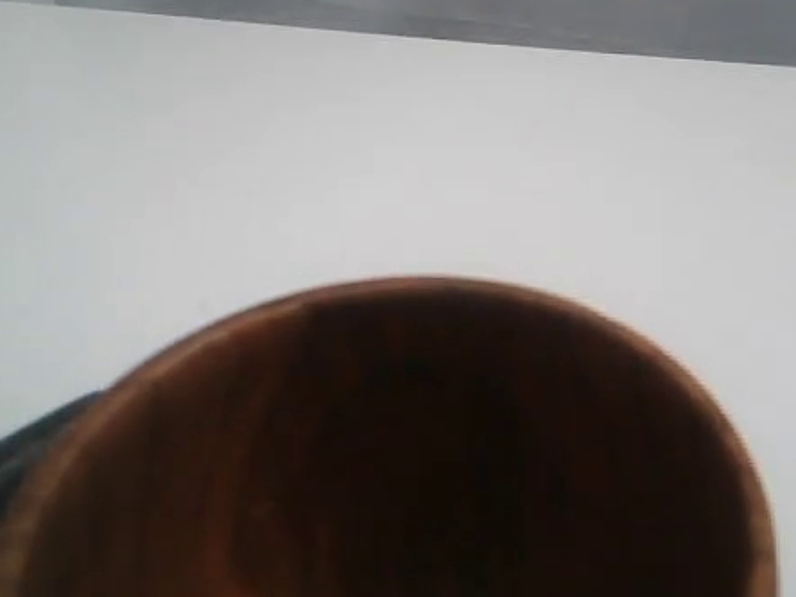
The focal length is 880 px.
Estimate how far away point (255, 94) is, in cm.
36.3
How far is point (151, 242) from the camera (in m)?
0.266
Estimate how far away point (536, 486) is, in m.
0.117
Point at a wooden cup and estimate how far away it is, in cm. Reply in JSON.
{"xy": [395, 497], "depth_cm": 12.2}
